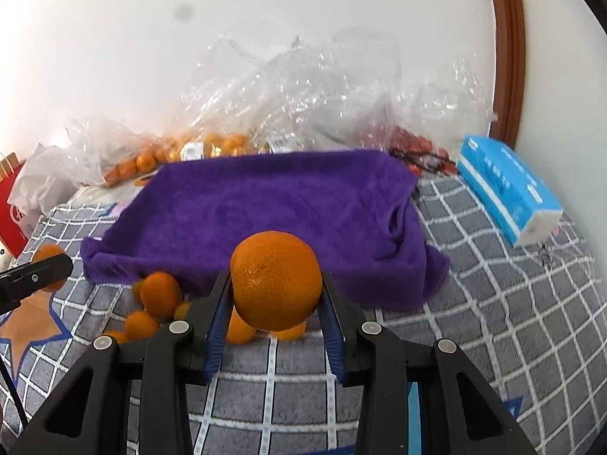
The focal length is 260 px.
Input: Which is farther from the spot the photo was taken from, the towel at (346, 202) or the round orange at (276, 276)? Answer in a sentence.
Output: The towel is the farther one.
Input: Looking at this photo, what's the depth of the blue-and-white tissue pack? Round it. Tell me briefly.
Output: Looks like 24 cm.
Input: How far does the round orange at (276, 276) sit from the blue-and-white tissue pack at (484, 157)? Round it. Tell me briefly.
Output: Straight line: 30 cm.
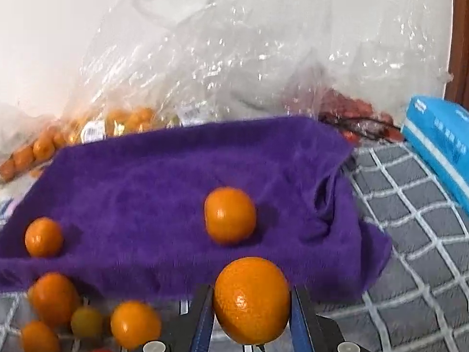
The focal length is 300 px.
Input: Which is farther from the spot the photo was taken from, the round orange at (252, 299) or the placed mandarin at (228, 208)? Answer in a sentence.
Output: The placed mandarin is the farther one.
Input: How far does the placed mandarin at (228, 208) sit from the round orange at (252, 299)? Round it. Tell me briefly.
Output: Straight line: 12 cm.
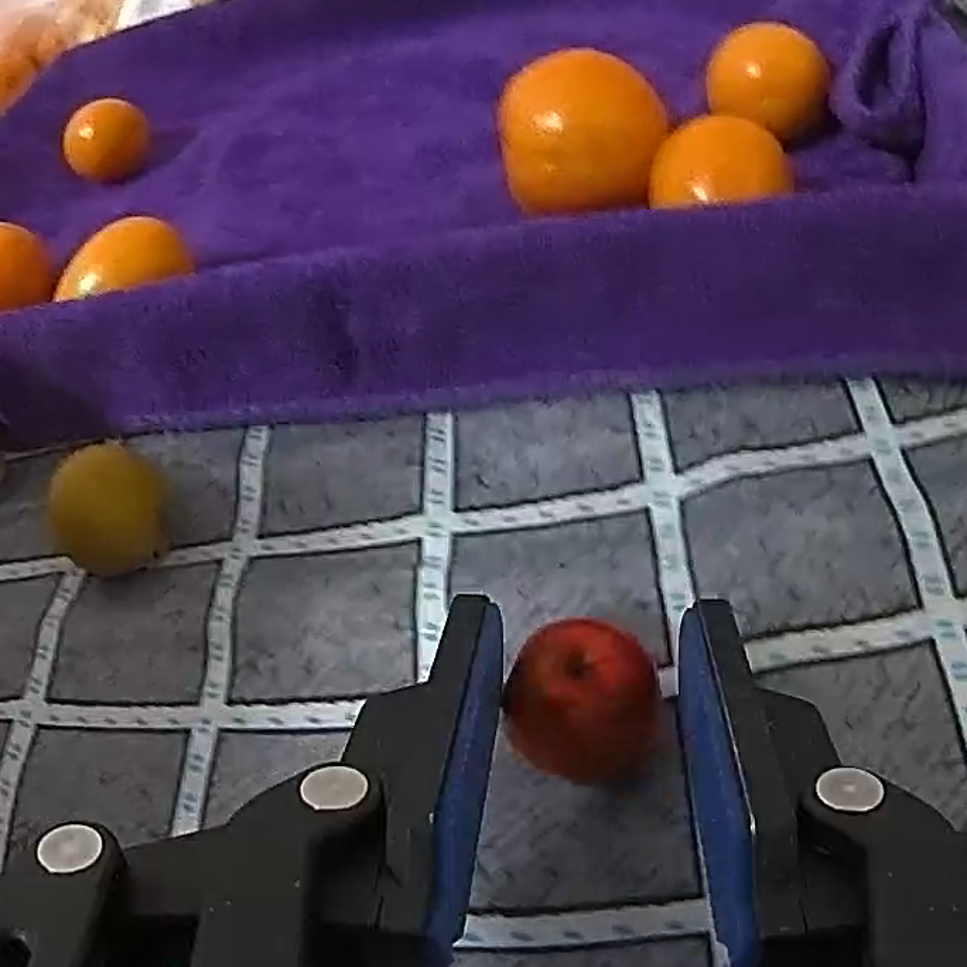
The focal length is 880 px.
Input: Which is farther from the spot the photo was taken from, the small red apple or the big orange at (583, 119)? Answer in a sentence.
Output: The big orange is the farther one.
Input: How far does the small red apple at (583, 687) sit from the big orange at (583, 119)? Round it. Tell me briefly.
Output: Straight line: 13 cm.
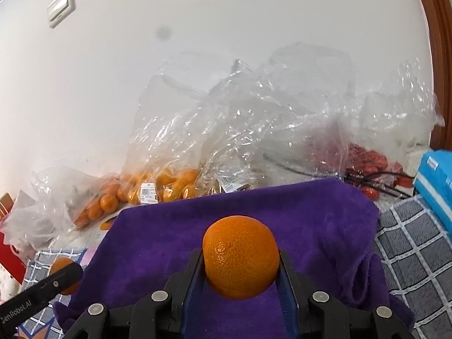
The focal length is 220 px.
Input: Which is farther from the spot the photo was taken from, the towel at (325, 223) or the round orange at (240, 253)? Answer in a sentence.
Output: The towel is the farther one.
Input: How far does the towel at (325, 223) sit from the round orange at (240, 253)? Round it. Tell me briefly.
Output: Straight line: 16 cm.
